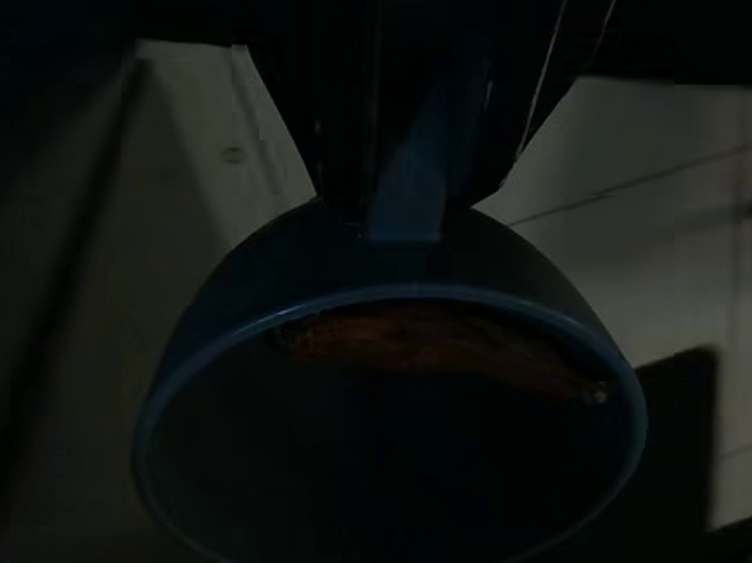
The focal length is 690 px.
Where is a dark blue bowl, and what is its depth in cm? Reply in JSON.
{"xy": [386, 417], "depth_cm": 16.8}
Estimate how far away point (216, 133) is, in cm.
73.9
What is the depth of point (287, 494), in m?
0.154
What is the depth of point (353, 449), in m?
0.166
